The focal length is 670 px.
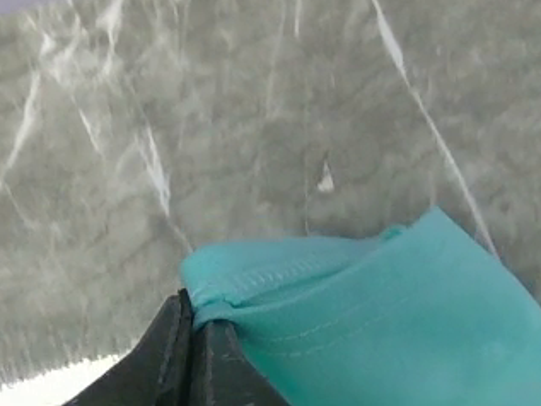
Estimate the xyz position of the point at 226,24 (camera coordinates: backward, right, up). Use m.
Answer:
(-0.253, -0.017, 0.066)

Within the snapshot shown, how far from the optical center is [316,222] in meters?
0.24

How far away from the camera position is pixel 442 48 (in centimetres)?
25.8

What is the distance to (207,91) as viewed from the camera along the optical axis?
0.25 meters

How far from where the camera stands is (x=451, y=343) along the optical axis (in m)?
0.24

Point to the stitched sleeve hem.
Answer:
(272, 280)

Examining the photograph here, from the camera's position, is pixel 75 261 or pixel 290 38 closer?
pixel 75 261

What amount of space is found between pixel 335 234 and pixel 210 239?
1.75 inches

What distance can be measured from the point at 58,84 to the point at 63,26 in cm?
2.3

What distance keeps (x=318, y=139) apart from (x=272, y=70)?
3.1 cm

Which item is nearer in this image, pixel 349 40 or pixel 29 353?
pixel 29 353

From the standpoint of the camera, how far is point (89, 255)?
23.3cm

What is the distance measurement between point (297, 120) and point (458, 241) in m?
0.07

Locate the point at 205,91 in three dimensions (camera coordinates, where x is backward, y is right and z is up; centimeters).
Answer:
(-24.7, -2.4, 4.1)

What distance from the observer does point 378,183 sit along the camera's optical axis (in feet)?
0.81

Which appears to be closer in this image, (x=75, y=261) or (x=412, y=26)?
(x=75, y=261)

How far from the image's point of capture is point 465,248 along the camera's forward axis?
24.3cm

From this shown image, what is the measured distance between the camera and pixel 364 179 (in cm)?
24.6
